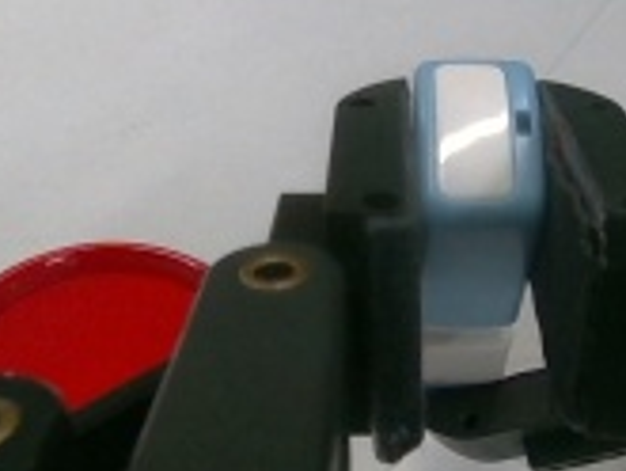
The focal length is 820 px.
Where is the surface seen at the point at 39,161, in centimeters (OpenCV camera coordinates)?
(-7.5, -2.1, 23.8)

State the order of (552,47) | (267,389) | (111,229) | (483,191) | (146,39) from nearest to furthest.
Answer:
(267,389) < (483,191) < (111,229) < (146,39) < (552,47)

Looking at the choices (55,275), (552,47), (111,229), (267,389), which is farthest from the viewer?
(552,47)

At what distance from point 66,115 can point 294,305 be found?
0.637 feet

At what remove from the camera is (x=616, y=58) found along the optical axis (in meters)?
0.319

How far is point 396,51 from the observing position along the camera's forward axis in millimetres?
298

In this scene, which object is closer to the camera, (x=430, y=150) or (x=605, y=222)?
(x=605, y=222)

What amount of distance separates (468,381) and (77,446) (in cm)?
7.1

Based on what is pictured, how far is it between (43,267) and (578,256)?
14.2cm

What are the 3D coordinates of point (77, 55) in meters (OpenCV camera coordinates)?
(-0.073, -0.057, 0.269)

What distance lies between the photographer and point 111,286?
0.200m

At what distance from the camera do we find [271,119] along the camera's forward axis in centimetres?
26.5

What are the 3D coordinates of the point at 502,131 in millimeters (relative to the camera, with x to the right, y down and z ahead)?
(24, -13, 103)

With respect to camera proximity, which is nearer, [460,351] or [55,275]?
[460,351]

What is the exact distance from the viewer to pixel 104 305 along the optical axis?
0.645 feet

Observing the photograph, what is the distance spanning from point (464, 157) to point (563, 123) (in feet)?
0.042

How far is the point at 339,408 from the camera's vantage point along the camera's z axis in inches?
2.53

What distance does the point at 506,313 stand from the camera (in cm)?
11.2

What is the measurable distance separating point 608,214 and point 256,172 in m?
0.175

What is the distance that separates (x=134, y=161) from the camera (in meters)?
0.244

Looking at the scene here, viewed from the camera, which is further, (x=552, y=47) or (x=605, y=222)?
(x=552, y=47)

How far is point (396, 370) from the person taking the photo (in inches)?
3.52

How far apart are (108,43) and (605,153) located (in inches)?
8.45
